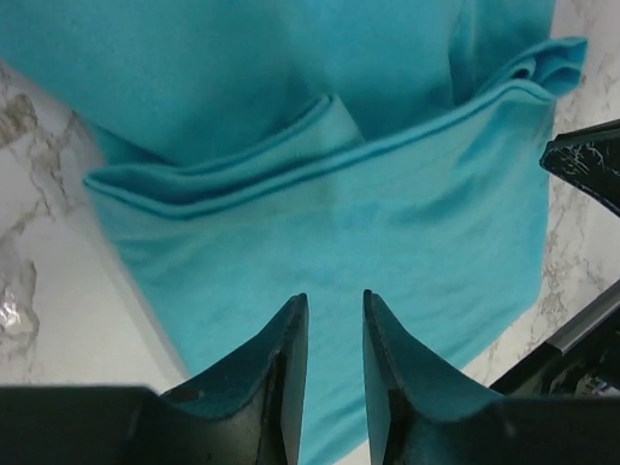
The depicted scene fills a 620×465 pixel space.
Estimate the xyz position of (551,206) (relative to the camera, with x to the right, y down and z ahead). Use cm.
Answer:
(16.3, -1.7, 30.7)

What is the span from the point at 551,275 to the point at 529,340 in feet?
0.204

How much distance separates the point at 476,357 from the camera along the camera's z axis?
0.306 m

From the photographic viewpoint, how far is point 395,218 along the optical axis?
0.214m

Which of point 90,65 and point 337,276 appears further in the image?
point 337,276

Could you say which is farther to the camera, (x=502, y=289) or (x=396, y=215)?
(x=502, y=289)

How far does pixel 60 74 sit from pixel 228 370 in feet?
0.313

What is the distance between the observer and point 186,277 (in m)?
0.171

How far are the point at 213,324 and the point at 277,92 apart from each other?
9.0cm

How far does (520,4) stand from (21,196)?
0.213m

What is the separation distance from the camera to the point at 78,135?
0.141 metres

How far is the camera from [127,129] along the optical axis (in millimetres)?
144

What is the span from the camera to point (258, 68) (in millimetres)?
160

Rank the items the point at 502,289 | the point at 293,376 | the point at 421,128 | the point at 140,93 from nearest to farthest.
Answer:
the point at 293,376 → the point at 140,93 → the point at 421,128 → the point at 502,289

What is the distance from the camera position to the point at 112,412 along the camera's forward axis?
0.034 m

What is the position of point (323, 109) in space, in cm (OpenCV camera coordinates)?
(0.5, -4.4, 17.0)

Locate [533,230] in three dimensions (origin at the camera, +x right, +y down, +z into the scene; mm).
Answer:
(139, -1, 284)

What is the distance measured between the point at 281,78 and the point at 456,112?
0.080 meters

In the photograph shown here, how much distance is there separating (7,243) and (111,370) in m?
0.061

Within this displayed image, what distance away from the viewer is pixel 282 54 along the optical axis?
16.3 centimetres

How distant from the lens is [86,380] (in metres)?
0.174

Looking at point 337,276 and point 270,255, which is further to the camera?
point 337,276

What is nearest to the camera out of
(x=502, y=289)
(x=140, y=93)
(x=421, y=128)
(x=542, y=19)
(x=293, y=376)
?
(x=293, y=376)
